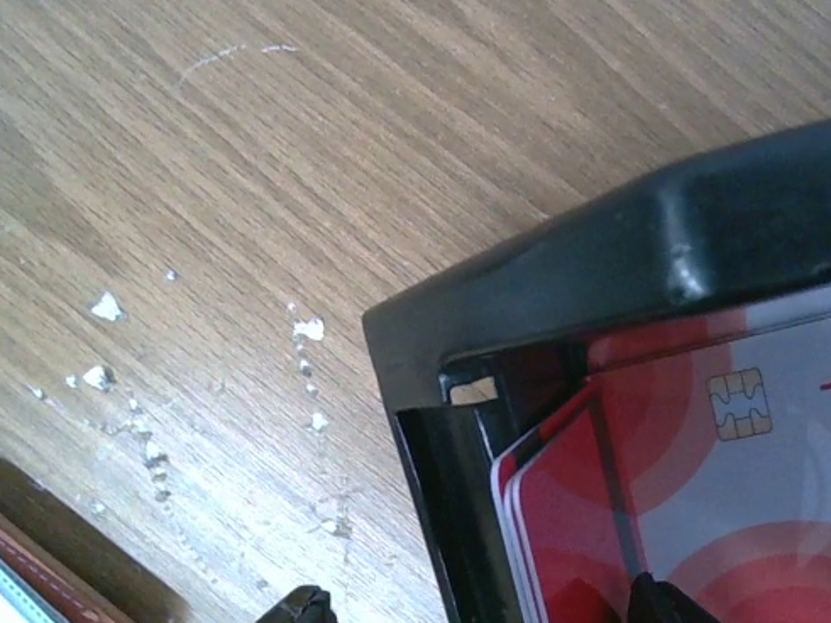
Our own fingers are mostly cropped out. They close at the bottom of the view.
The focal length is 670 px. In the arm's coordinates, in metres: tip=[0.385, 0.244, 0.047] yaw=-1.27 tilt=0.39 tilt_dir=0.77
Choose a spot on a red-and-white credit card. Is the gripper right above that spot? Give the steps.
Red-and-white credit card: pixel (770, 461)
Where the gripper would land: (484, 619)
Error right in the picture ≈ 0.045 m
Error up in the picture ≈ 0.020 m
Picture right, in the arm's axes = (cos(yaw), sin(yaw)) = (cos(-1.27), sin(-1.27)) = (0.296, -0.955)
Picture up, in the arm's axes = (-sin(yaw), cos(yaw)) = (0.955, 0.296)
Move = error right × picture right + error up × picture up = 0.045 × (0.296, -0.955) + 0.020 × (0.955, 0.296) = (0.032, -0.037) m
Target = tip + move = (0.385, 0.244) + (0.032, -0.037) = (0.417, 0.207) m
Length of the move = √(0.032² + (-0.037)²) = 0.049 m
Lined up (within 0.02 m)? 0.049 ≥ 0.02, so no
